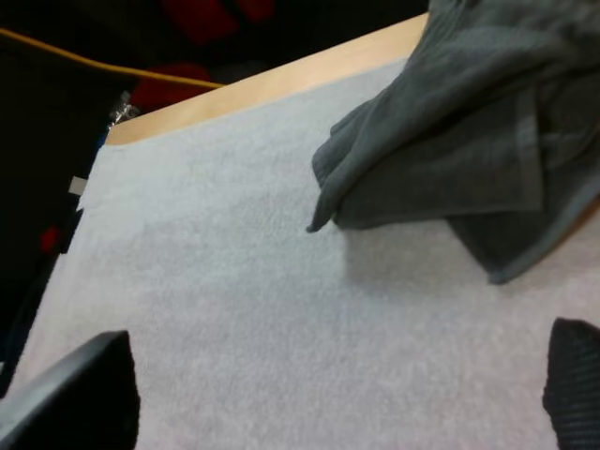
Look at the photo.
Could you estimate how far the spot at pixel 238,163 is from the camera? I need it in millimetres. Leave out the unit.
756
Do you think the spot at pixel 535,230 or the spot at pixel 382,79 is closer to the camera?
spot at pixel 535,230
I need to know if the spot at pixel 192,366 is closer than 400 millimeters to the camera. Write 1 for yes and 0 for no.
0
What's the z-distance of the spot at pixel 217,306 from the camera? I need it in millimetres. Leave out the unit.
659
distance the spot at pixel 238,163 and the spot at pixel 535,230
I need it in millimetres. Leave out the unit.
421
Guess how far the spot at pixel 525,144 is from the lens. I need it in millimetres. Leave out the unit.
434
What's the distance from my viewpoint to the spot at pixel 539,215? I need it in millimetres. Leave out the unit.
447
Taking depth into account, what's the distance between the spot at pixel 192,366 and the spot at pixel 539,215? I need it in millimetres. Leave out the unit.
399
